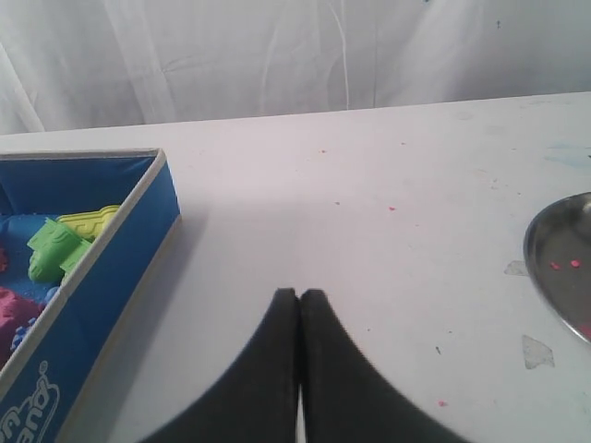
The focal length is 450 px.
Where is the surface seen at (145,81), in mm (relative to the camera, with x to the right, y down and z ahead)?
(-257, -205, 788)

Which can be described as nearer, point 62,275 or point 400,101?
point 62,275

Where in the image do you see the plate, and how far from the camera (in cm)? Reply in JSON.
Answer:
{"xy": [553, 268], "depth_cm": 41.3}

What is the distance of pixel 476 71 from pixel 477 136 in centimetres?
18.1

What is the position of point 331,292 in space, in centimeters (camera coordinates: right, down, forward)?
(3.4, 8.2, 41.0)

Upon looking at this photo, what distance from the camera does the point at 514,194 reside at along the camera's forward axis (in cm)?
51.7

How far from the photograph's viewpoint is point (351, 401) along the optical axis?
0.228ft

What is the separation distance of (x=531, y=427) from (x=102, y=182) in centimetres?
45.0

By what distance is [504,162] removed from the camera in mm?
573

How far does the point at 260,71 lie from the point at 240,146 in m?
0.18

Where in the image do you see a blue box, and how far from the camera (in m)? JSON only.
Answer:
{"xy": [115, 268], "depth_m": 0.382}

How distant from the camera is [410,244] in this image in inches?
17.99

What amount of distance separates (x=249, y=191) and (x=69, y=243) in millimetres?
207

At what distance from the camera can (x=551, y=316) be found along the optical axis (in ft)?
1.23

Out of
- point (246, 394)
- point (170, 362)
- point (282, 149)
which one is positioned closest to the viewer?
point (246, 394)

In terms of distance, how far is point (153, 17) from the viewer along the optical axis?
72.3 cm

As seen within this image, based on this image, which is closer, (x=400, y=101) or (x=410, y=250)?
(x=410, y=250)

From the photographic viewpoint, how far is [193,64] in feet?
2.52

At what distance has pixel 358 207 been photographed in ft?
1.69
